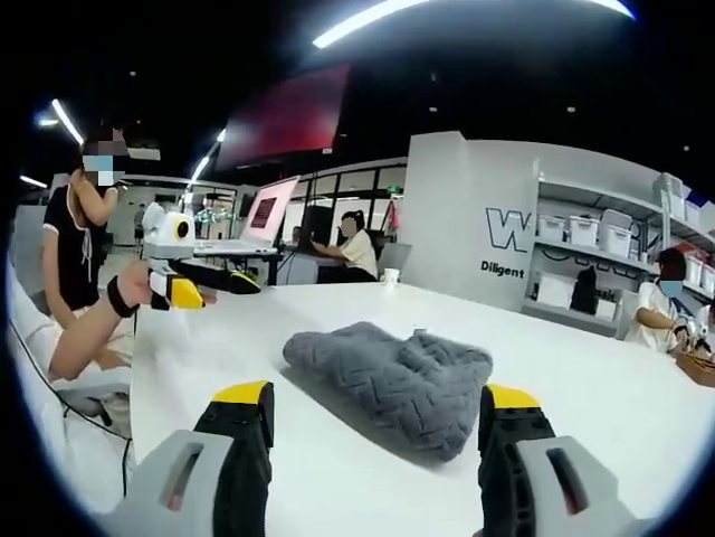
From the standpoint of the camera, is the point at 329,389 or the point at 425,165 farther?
the point at 425,165

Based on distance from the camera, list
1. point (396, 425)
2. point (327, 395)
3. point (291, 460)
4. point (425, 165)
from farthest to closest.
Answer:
point (425, 165), point (327, 395), point (396, 425), point (291, 460)

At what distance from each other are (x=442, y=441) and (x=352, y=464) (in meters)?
0.082

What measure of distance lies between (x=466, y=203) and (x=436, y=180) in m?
0.517

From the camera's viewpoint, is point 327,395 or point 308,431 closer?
point 308,431

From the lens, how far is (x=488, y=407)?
3.23 inches

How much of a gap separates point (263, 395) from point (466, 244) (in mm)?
2867

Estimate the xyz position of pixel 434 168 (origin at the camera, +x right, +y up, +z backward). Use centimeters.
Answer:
(87.8, 148.5, -283.6)

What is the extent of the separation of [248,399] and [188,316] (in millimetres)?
394

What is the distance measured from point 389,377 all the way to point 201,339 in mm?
290

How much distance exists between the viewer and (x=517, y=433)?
0.182ft

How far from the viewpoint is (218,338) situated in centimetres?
31.5

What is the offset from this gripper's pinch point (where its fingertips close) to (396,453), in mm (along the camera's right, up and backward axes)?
(16, -114, -56)

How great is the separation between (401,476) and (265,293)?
1.938ft

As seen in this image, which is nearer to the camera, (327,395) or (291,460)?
(291,460)

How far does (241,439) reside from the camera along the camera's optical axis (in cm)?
5.7

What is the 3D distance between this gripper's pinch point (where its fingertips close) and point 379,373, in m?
0.106

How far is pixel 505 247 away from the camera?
7.770 ft

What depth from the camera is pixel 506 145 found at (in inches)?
88.86

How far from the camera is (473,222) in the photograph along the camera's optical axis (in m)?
2.584

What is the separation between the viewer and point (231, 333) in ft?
1.136

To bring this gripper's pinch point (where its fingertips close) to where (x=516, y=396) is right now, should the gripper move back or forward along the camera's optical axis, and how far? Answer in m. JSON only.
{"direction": "back", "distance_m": 0.048}

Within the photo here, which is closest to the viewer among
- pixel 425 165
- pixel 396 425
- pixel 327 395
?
pixel 396 425

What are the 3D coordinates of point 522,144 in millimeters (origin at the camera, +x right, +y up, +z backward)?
(1923, 1681, -2135)

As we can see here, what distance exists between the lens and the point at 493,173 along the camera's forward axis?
7.870 ft

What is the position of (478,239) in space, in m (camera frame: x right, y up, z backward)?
(1.303, 0.466, -2.558)

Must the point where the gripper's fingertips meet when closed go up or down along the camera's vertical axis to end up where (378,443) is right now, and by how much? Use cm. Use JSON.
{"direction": "down", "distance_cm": 10.8}
